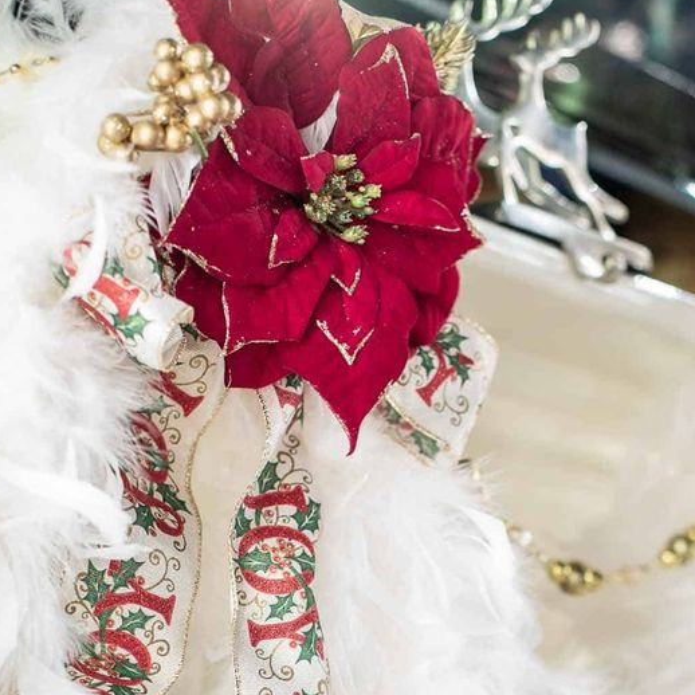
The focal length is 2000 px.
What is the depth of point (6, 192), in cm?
81.7
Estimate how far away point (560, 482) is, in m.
1.193
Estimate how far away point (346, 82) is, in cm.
85.0
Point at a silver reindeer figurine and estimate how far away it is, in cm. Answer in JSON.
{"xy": [553, 136], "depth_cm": 106.6}
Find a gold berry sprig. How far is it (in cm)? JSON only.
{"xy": [175, 105], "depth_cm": 81.8}
